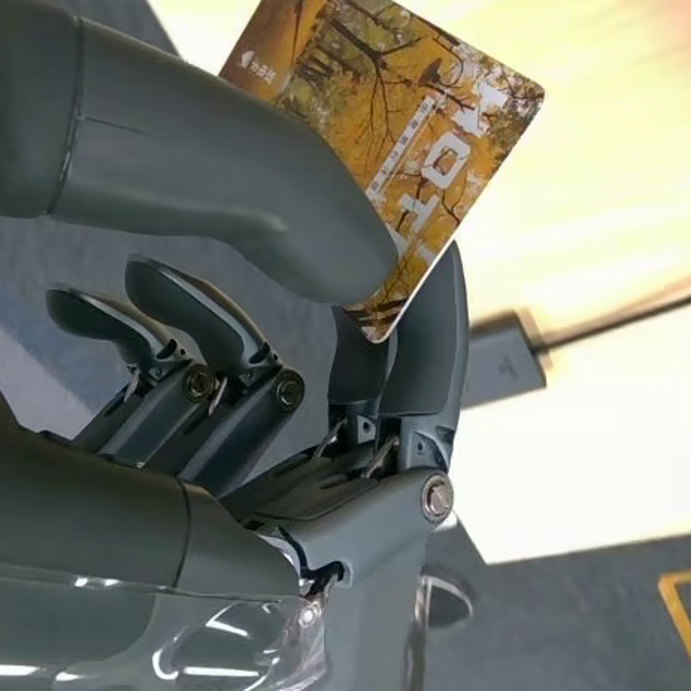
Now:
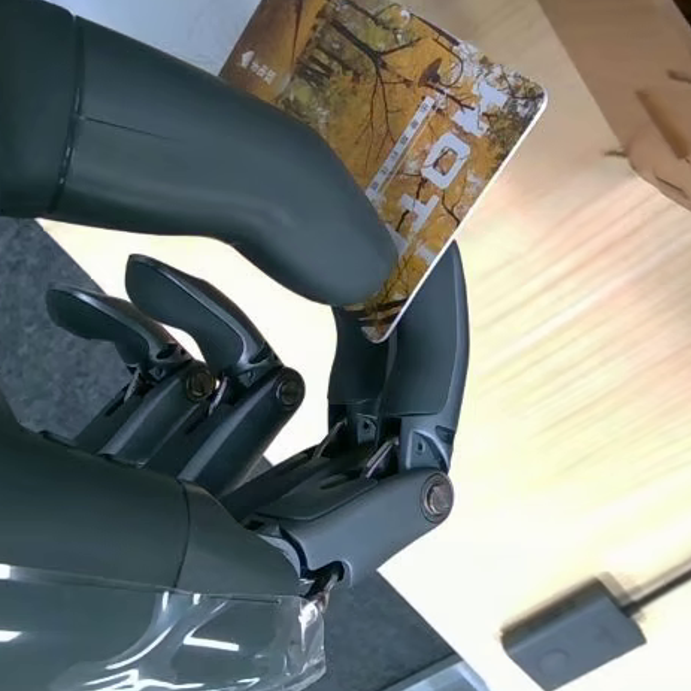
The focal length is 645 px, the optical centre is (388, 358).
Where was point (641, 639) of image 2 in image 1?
[541, 382]
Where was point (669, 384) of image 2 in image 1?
[642, 94]
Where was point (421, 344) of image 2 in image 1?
moved
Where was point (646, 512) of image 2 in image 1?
[582, 248]
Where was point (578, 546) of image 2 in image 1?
[504, 270]
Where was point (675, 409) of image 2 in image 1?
[640, 129]
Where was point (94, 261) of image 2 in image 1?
out of view
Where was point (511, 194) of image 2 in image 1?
out of view
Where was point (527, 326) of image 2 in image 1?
out of view
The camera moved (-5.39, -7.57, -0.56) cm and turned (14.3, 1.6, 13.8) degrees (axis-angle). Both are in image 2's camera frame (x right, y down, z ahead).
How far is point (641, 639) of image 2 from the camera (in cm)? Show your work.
In image 1: (541, 382)
Lens distortion: small
Corrected for the turn = (541, 382) rotated by (-14.3, -1.6, -13.8) degrees = (548, 509)
Disparity in y = 509 - 639 = -130 px
Pixels from centre = 509 - 358 = 151 px
Depth = (focal length × move down - pixels from centre × move ahead) / disparity = (645 × (-7.57) - 151 × (-0.56)) / (-130) = (-4882.65 - (-84.56)) / (-130) = -4798.09 / (-130) = 36.9 cm
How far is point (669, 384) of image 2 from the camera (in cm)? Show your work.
In image 1: (642, 94)
Lens distortion: small
Corrected for the turn = (642, 94) rotated by (-14.3, -1.6, -13.8) degrees = (558, 223)
Disparity in y = 223 - 384 = -161 px
Pixels from centre = 223 - 358 = -135 px
Depth = (focal length × move down - pixels from centre × move ahead) / disparity = (645 × (-7.57) - (-135) × (-0.56)) / (-161) = (-4882.65 - 75.6) / (-161) = -4958.25 / (-161) = 30.8 cm
